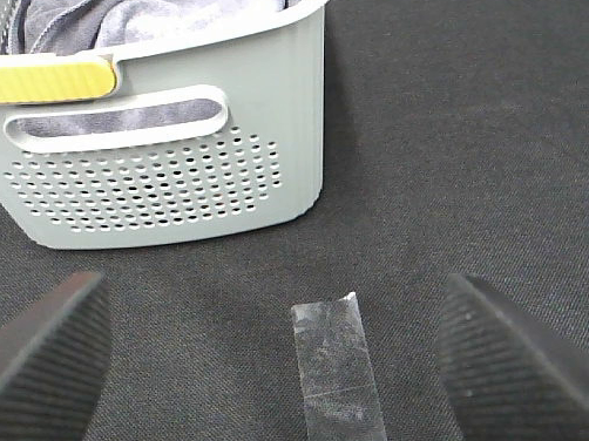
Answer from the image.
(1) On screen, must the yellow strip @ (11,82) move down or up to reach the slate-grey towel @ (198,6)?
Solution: up
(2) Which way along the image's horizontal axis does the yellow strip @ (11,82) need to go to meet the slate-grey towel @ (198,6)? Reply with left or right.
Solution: right
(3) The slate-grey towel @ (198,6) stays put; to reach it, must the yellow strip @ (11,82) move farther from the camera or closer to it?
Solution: farther
